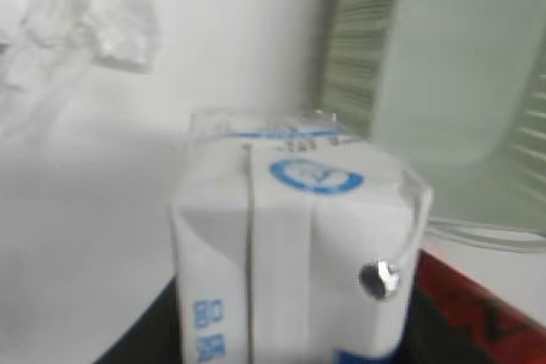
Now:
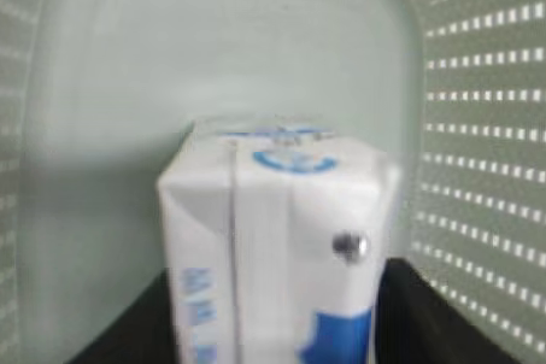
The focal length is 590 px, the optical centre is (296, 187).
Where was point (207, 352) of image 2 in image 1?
moved
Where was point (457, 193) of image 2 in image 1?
out of view
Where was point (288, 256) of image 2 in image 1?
moved
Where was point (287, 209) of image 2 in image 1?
moved
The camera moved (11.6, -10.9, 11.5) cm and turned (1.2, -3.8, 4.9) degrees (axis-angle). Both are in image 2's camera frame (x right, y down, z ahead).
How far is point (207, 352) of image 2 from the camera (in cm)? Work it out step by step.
In image 1: it moved, so can't triangulate
Depth by eye ≈ 8.9 cm
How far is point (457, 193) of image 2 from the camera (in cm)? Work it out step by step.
In image 1: out of view, so can't triangulate
Depth by eye ≈ 19.3 cm
